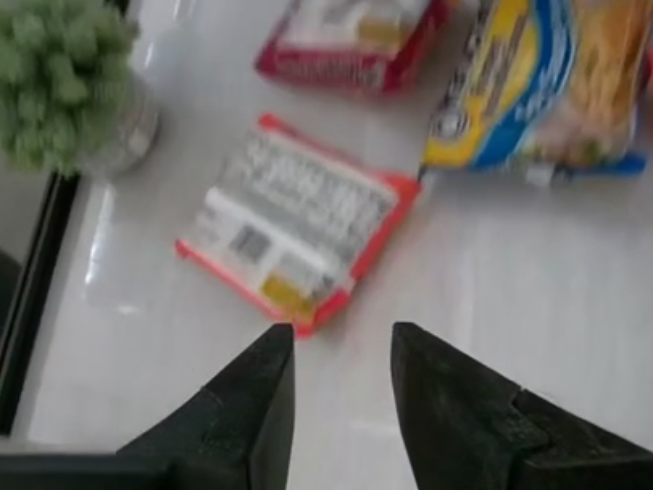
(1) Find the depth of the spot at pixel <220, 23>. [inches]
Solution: Around 18.1 in.
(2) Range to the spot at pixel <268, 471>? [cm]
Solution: Around 7.0 cm.
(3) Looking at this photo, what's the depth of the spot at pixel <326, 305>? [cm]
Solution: Around 29.2 cm.
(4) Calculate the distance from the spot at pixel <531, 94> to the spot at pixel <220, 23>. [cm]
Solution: Around 29.3 cm.
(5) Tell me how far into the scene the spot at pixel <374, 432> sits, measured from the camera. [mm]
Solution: Around 278 mm.
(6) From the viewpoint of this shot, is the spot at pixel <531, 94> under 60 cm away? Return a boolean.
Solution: True
